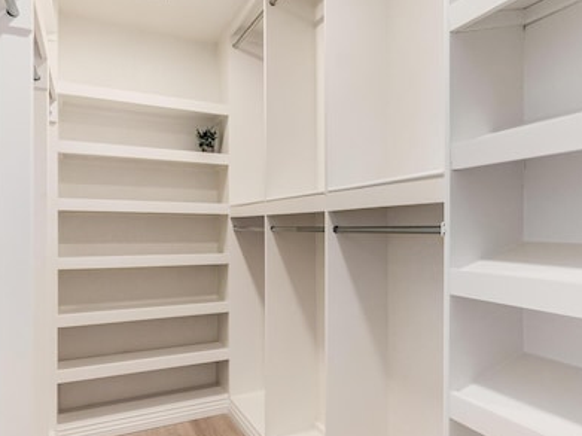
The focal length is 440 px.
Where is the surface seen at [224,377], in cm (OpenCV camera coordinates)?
(-45, 109, 310)

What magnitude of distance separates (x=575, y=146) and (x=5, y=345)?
164cm

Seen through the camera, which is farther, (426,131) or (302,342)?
(302,342)

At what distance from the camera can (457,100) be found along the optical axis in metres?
1.08

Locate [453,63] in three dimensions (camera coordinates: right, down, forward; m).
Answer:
(0.41, -0.39, 1.07)

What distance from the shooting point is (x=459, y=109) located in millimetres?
1080

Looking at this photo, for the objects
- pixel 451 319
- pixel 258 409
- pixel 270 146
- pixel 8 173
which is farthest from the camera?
pixel 258 409

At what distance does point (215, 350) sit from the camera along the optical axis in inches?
114

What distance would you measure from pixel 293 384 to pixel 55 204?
5.32 feet

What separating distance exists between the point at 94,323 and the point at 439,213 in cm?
204

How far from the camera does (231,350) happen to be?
9.54ft

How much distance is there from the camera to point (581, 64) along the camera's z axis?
1.03 m

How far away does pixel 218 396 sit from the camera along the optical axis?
9.75ft

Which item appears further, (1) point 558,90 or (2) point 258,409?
(2) point 258,409

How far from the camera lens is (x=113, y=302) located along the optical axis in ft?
9.55

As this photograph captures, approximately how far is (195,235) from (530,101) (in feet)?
7.90

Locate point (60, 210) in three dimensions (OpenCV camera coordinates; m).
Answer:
(-1.28, -0.04, 2.60)

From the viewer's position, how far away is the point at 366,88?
70.1 inches

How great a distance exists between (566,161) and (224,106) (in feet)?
7.32

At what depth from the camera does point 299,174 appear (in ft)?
7.83

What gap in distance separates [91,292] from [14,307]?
1458 millimetres

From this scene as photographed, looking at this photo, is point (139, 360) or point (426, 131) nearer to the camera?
point (426, 131)

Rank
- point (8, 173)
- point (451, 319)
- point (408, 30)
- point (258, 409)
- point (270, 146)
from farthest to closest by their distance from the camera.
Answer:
point (258, 409)
point (270, 146)
point (408, 30)
point (8, 173)
point (451, 319)
